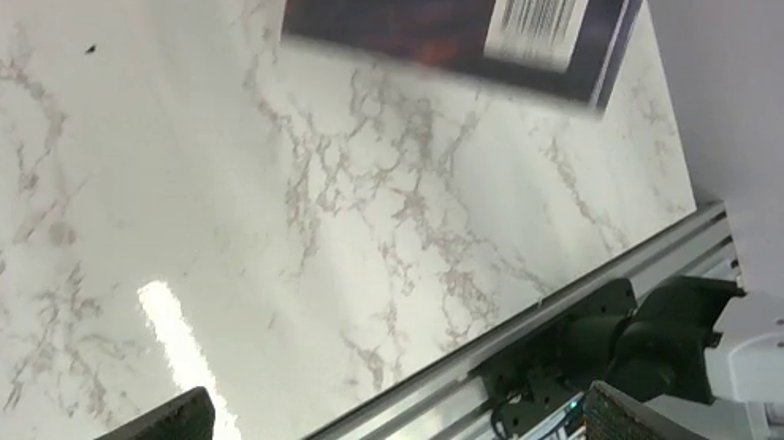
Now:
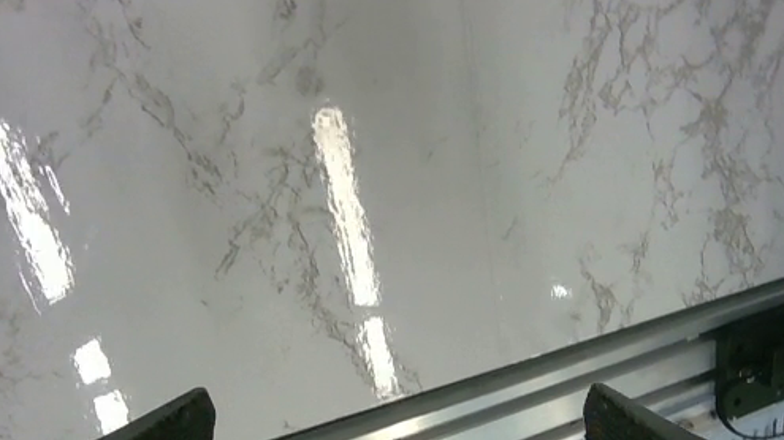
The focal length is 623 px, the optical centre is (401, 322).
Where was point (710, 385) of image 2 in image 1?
[490, 413]
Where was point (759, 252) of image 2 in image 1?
[491, 298]
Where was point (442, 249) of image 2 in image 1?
[216, 348]
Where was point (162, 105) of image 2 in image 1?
out of view
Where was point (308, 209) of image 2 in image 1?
[83, 338]
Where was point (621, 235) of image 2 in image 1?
[370, 306]
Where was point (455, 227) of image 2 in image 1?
[222, 328]
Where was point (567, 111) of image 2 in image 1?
[294, 219]
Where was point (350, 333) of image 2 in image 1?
hidden
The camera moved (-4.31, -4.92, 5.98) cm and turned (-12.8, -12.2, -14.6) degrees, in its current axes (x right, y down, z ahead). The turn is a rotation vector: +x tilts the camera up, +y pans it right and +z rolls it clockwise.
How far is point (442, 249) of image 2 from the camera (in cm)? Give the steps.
Same point in image 1: (216, 348)
Lens distortion: small
With the camera's turn undone = (216, 348) rotated by (12.8, 12.2, 14.6) degrees = (367, 180)
Disparity in x = 367 - 442 = -75 px
Pixels from centre = 367 - 401 = -34 px
Depth = (focal length · move right - pixels from centre · move ahead) / disparity = (623 · (-4.31) - (-34) · 5.98) / (-75) = (-2685.13 - (-203.32)) / (-75) = -2481.81 / (-75) = 33.1 cm
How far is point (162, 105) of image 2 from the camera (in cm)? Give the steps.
Same point in image 1: out of view, so can't triangulate
Depth by eye ≈ 25.9 cm
